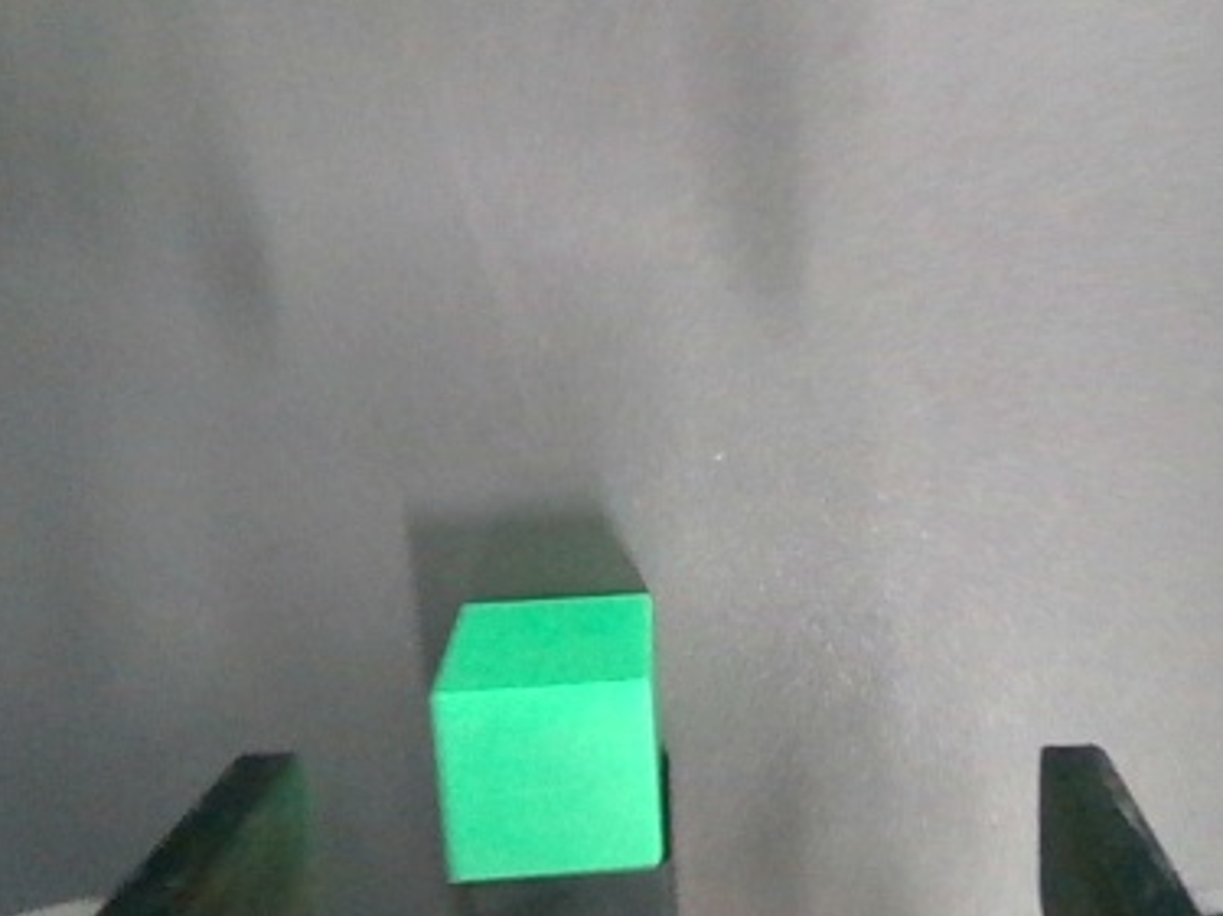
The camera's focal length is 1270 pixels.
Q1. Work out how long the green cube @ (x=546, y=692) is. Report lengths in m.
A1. around 0.048 meters

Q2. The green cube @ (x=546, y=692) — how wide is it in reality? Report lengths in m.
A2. around 0.034 meters

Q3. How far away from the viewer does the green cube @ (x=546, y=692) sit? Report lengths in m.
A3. around 0.198 meters

